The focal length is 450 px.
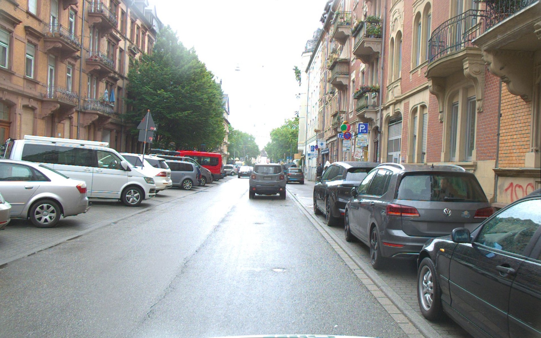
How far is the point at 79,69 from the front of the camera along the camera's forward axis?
34041 millimetres

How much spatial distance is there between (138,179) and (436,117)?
10.4 meters

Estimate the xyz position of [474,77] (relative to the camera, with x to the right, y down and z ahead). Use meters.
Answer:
(5.32, -2.25, 12.13)

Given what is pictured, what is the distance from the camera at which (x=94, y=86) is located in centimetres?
3740

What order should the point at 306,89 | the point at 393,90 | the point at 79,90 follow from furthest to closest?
the point at 306,89 → the point at 79,90 → the point at 393,90

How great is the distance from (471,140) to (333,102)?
89.2 ft

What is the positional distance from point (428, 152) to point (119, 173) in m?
10.8

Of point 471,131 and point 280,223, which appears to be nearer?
point 280,223

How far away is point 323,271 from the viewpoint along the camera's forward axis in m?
6.57

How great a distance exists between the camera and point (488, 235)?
12.5ft

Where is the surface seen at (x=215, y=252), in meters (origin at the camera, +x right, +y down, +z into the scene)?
(-1.08, 1.49, 8.23)

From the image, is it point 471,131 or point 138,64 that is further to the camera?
point 138,64

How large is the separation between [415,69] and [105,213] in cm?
1253

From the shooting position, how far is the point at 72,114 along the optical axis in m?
31.2

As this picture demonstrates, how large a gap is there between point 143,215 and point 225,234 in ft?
14.3

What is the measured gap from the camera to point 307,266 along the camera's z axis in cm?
701

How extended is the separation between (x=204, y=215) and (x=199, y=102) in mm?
28188

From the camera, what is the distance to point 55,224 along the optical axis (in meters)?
10.4

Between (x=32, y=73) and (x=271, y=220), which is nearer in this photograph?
(x=271, y=220)

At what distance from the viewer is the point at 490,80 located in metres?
11.6

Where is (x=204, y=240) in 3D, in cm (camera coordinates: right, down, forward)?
(-147, 146, 946)

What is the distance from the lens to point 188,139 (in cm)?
4477

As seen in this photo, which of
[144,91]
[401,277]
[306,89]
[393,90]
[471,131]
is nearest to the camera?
[401,277]
